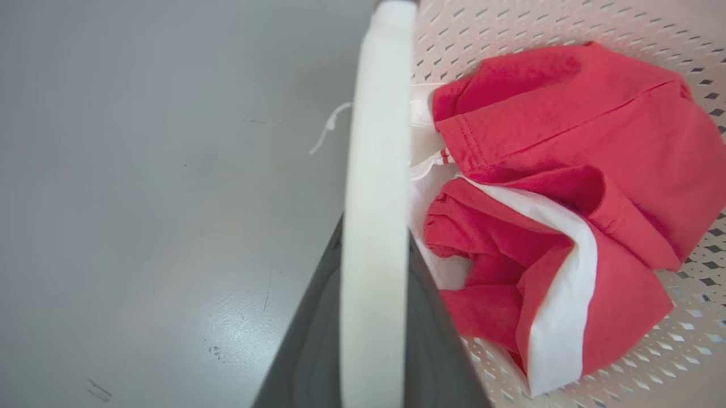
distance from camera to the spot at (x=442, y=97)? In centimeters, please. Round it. 17
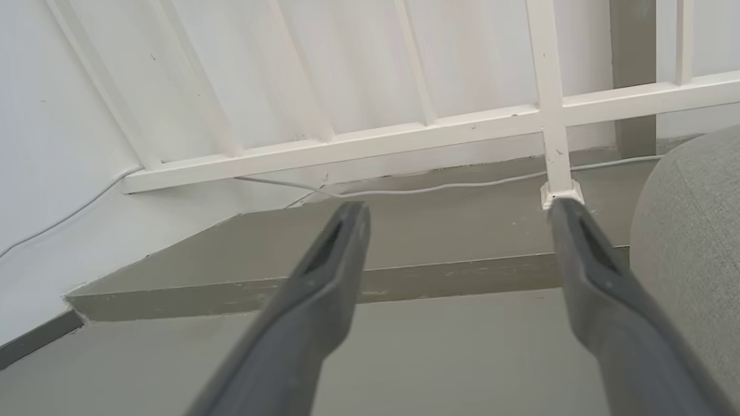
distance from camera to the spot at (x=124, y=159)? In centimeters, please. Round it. 99
